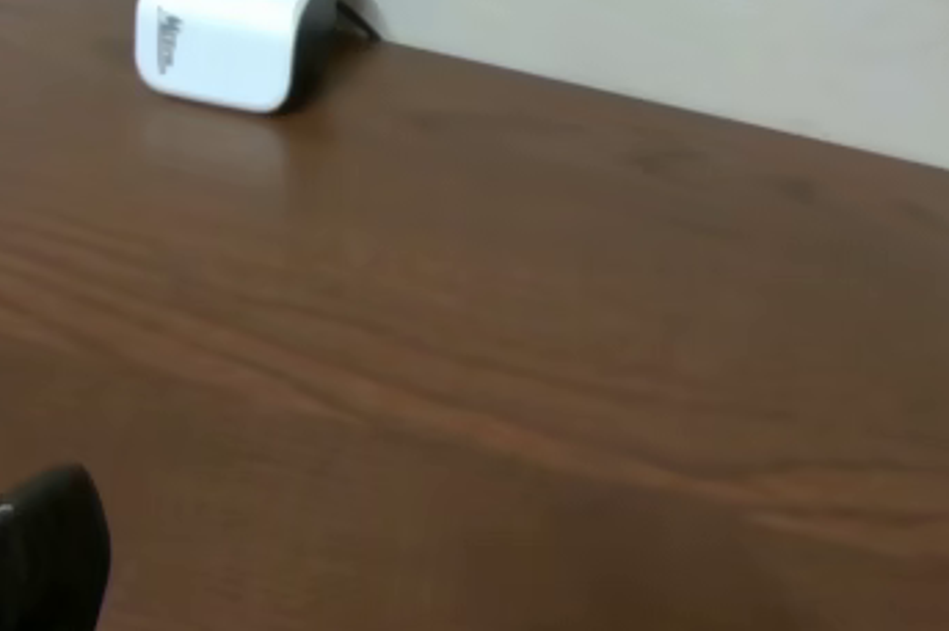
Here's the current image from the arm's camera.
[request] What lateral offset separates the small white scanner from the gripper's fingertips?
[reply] left by 6.6 inches
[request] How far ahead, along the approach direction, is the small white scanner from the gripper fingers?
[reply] roughly 16.1 inches
